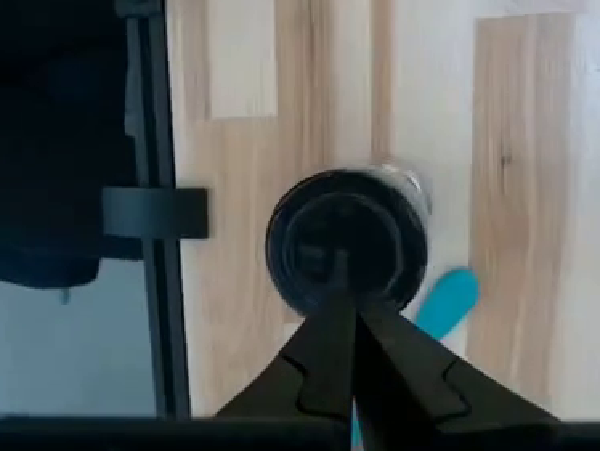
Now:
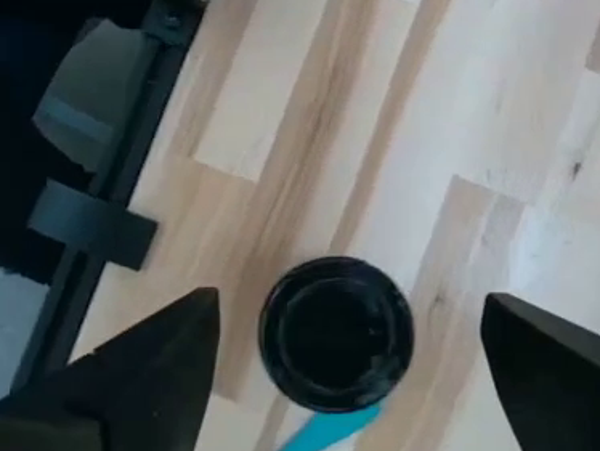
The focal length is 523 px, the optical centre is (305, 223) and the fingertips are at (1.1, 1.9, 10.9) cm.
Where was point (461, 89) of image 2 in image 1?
out of view
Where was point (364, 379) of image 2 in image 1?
[396, 278]
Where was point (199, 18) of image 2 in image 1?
out of view
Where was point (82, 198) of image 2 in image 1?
[137, 192]
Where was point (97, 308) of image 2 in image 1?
[188, 282]
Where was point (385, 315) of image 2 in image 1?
[380, 216]
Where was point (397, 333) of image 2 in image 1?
[400, 229]
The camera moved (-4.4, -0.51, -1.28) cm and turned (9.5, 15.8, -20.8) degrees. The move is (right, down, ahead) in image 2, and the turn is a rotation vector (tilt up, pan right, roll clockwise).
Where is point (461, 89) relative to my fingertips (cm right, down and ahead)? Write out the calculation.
Match in image 1: out of view, so can't triangulate
Estimated depth ≈ 25.6 cm
Right of the camera = (x - centre x) · depth / focal length = (461 - 305) · 25.6 / 523 = 7.6 cm
Down from the camera = (y - centre y) · depth / focal length = (89 - 223) · 25.6 / 523 = -6.6 cm
From the fingertips = (right, down, depth) - fingertips = (7.6, -6.6, 25.6) - (1.1, 1.9, 10.9) = (6.5, -8.5, 14.7) cm
Between the fingers? no
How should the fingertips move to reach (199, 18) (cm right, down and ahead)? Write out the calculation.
Match in image 1: out of view, so can't triangulate
Estimated depth ≈ 25.4 cm
Right of the camera = (x - centre x) · depth / focal length = (199 - 305) · 25.4 / 523 = -5.1 cm
Down from the camera = (y - centre y) · depth / focal length = (18 - 223) · 25.4 / 523 = -10.0 cm
From the fingertips = (right, down, depth) - fingertips = (-5.1, -10.0, 25.4) - (1.1, 1.9, 10.9) = (-6.2, -11.9, 14.5) cm
Between the fingers? no
